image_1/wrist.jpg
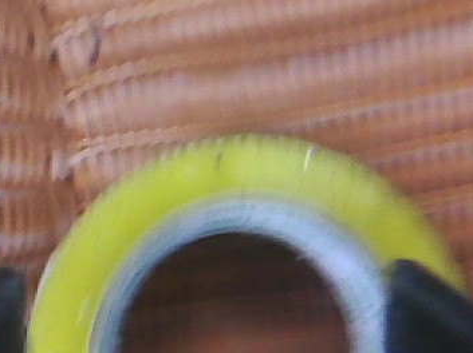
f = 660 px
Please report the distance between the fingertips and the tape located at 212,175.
7.0 cm
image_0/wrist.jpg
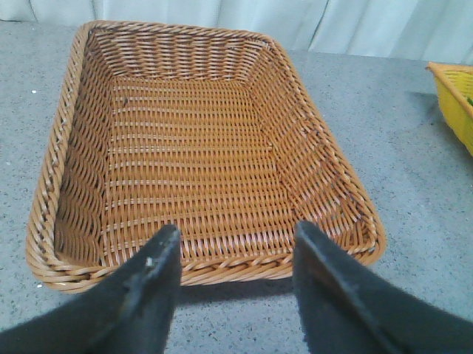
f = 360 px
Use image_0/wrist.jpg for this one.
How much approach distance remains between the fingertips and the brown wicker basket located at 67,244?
10.5 cm
